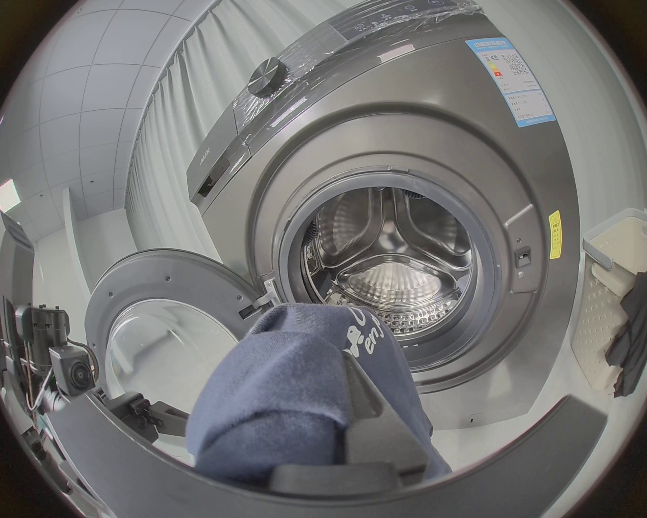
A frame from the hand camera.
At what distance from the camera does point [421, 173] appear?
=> 6.1 inches
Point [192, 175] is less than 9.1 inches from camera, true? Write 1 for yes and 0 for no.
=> 0
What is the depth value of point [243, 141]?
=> 8.4 inches
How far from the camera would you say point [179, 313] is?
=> 9.2 inches
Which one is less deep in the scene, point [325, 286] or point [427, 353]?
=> point [427, 353]
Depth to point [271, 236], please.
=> 11.0 inches
